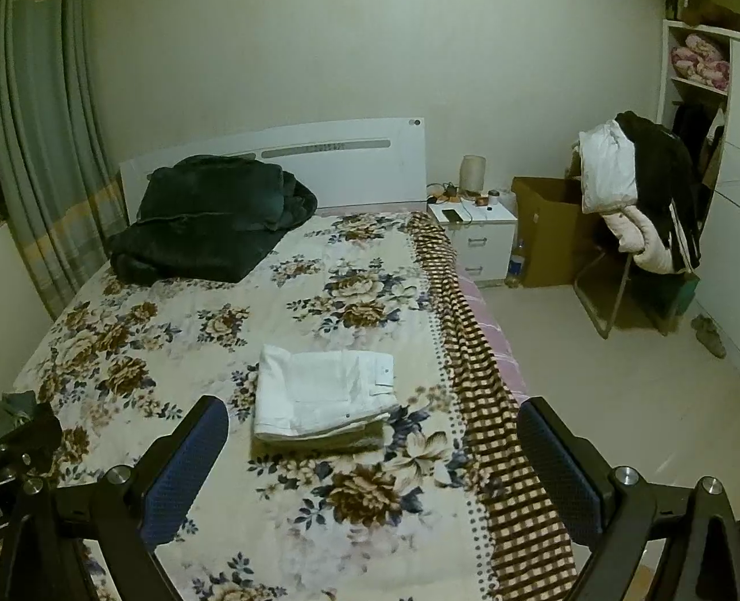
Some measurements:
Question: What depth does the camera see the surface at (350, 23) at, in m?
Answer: 1.417 metres

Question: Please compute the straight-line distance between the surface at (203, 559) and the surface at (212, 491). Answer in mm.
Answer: 164 millimetres

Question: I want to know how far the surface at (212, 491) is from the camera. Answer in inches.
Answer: 25.2 inches

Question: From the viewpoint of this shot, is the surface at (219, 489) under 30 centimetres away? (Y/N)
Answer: N

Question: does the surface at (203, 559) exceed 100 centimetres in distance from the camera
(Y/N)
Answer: N

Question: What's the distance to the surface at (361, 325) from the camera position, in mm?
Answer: 1089 millimetres

